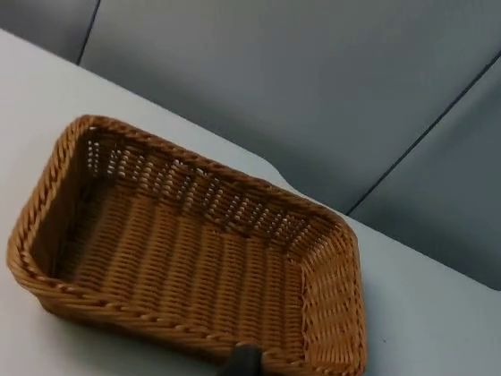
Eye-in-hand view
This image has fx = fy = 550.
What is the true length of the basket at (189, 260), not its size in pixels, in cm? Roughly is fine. 30 centimeters
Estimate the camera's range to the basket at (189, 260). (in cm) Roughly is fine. 52 centimeters
